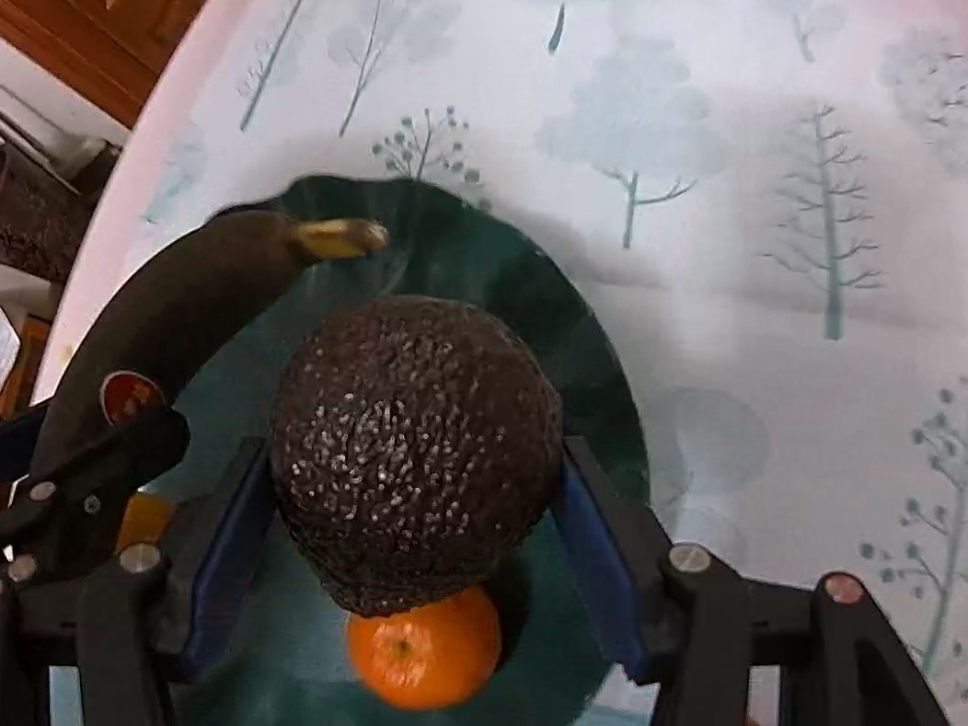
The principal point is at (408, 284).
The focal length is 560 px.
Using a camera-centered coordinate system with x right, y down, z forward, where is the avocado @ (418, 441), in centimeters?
[0.1, 2.4, 9.6]
